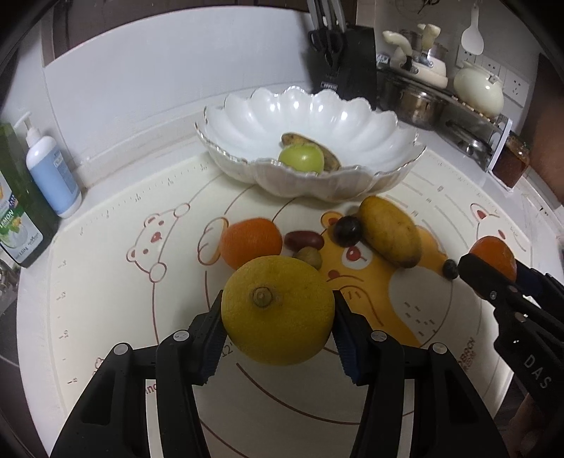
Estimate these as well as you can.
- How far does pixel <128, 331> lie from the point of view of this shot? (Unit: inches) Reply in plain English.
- The range from the camera to pixel <128, 331> is 5.3 in.
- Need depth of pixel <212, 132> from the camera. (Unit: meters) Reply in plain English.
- Pixel <212, 132> sits 0.238 m from the camera.
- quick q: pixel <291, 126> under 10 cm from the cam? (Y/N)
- N.
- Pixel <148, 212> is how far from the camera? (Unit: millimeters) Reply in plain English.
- Looking through the camera, pixel <148, 212> is about 219 mm away.
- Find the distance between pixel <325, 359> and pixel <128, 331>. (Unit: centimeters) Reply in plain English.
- Pixel <128, 331> lies at a distance from pixel <325, 359> of about 15.8 cm.
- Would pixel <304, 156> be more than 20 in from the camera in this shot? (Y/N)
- N.
